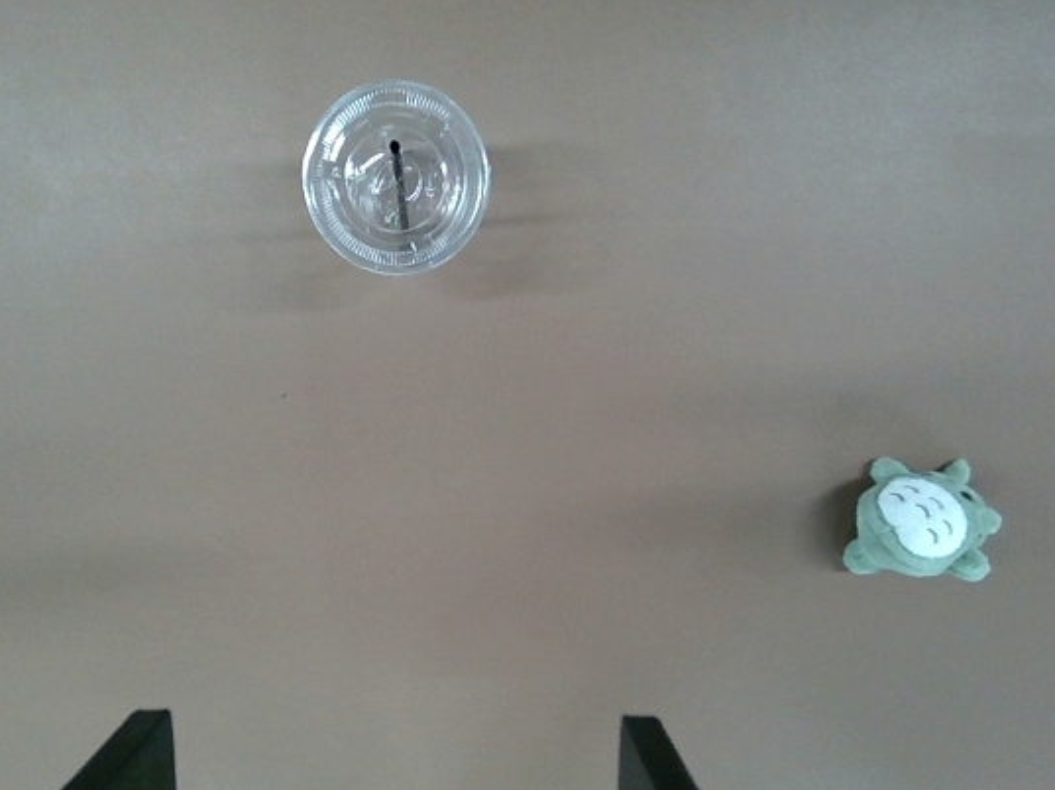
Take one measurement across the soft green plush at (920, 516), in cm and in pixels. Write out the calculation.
Actual size ~ 10.8 cm
Endpoints: (856, 512), (1001, 523)
Size in pixels = sqrt((1001 - 856)**2 + (523 - 512)**2) = 145 px
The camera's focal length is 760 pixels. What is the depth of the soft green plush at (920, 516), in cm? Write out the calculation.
Depth = focal length * actual size / size in pixels = 760 * 10.8 / 145 = 56.6 cm
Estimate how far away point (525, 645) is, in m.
0.632
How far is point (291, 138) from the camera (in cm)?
52.9
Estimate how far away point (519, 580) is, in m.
0.617
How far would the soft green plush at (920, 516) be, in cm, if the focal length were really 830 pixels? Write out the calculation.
Depth = focal length * actual size / size in pixels = 830 * 10.8 / 145 = 61.8 cm
